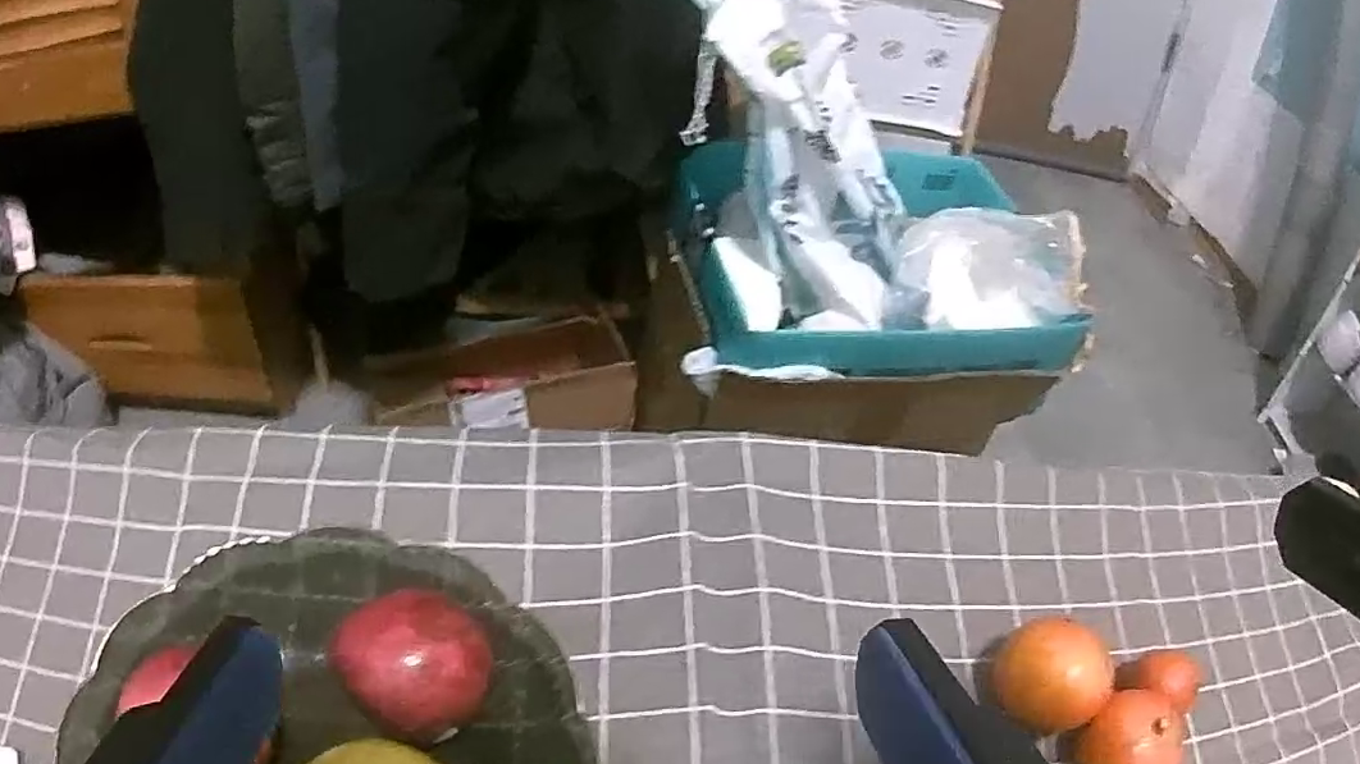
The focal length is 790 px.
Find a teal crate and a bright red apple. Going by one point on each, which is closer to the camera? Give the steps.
Teal crate: pixel (929, 181), depth ≈ 75.6 cm
Bright red apple: pixel (410, 654), depth ≈ 30.0 cm
Compare the depths: 30.0 < 75.6
Closer: bright red apple
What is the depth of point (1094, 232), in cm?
140.8
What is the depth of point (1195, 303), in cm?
126.0
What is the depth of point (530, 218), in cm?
70.9
